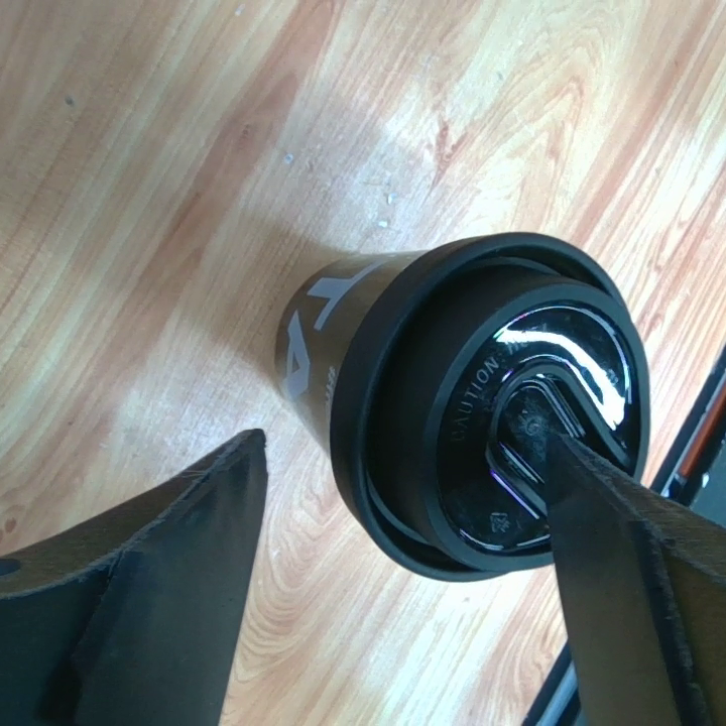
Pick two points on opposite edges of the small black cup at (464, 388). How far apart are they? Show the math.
Real size ≈ 7.5 cm
Opposite edges: (442, 245), (493, 574)
Size in the image = √((493 − 442)² + (574 − 245)²) = 333 px
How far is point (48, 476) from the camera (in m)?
0.201
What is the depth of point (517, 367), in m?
0.142
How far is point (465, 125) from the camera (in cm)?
24.5
